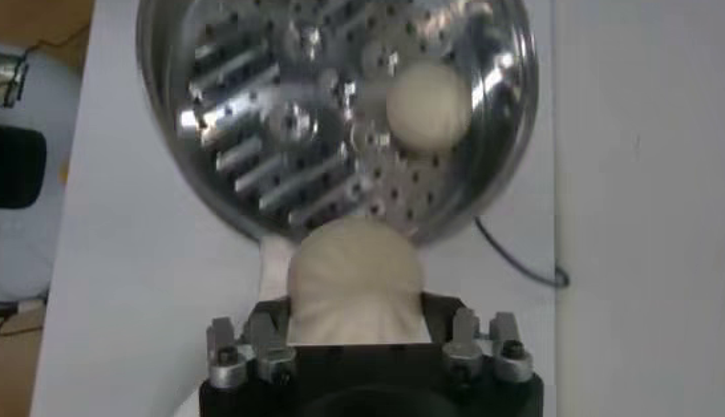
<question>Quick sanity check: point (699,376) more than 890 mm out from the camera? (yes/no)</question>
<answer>No.</answer>
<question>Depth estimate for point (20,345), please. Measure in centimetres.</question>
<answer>About 104.5 cm.</answer>
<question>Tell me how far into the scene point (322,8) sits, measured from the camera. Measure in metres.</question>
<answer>About 0.394 m.</answer>
